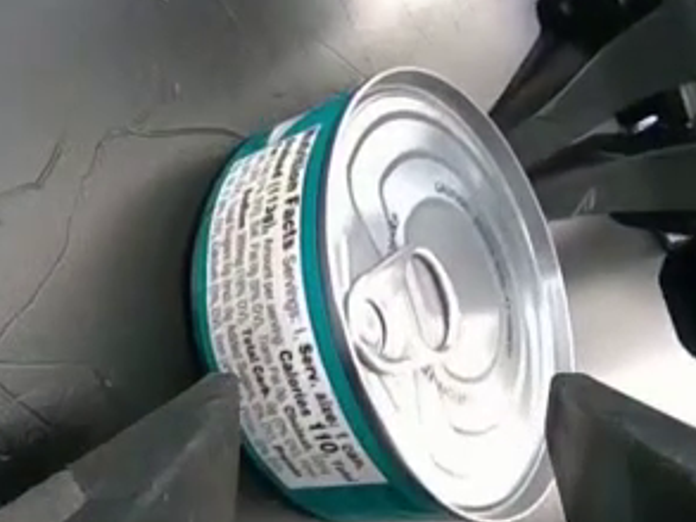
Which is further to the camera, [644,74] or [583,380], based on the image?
[644,74]

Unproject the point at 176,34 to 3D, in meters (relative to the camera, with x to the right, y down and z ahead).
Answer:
(-0.031, -0.041, 0.139)

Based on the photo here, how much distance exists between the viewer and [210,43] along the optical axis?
0.145 metres

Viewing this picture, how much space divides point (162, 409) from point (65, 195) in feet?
0.134

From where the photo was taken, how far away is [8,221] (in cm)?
10.5

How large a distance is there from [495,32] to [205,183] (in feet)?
0.498

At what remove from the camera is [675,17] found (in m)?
0.180

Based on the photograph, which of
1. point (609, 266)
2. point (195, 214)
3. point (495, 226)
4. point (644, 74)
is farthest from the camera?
point (609, 266)

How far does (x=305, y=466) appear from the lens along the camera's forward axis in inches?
4.73

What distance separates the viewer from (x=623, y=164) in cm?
19.4

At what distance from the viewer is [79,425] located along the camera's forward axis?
0.352 feet

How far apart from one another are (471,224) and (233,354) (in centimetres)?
6.0

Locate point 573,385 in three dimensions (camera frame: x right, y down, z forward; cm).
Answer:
(3.0, 1.6, 10.2)

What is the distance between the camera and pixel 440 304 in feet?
0.459

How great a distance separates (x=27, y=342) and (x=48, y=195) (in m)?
0.022

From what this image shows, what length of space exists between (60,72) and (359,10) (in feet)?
0.305

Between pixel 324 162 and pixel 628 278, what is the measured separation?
0.224 m

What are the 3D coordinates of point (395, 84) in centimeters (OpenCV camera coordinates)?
(0.8, -3.2, 14.0)

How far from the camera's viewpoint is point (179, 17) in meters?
0.140

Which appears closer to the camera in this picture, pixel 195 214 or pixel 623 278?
pixel 195 214

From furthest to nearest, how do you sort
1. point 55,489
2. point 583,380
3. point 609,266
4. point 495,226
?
point 609,266 > point 495,226 > point 583,380 > point 55,489

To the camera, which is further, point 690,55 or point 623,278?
point 623,278

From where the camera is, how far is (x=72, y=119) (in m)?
0.117
